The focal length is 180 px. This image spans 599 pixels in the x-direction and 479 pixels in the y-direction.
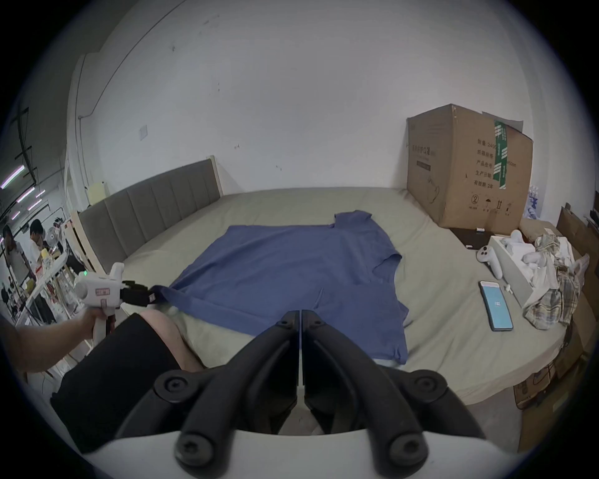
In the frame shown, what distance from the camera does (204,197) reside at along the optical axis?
1.249 metres

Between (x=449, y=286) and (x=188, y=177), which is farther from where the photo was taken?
(x=188, y=177)

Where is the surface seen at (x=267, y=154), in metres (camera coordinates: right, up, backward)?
(-0.236, 0.642, -1.218)

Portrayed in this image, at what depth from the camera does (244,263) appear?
515 millimetres

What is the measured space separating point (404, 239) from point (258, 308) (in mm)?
500

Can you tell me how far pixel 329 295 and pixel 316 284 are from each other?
0.152 ft

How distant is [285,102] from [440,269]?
50.77 inches

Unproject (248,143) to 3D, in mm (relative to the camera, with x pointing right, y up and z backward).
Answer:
(-395, 744, -1207)

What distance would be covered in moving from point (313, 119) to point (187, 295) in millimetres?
1200

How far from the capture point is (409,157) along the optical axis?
37.01 inches

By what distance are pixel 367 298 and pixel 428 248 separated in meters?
0.309

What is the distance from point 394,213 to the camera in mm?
717

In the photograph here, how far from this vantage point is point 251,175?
1339 mm

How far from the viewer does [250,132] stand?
45.52 inches

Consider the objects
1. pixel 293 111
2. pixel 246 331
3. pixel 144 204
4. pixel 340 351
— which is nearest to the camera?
pixel 340 351

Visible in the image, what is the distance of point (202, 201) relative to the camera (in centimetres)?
123.3

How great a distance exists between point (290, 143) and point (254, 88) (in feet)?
1.769

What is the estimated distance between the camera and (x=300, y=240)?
0.591 meters

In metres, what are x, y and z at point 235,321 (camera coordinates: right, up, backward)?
(-0.136, -0.173, -0.334)

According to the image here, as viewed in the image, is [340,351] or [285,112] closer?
[340,351]

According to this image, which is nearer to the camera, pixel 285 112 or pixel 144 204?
pixel 144 204

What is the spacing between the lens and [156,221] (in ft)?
2.828

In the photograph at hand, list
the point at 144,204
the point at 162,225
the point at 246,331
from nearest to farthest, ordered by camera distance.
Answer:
the point at 246,331, the point at 144,204, the point at 162,225
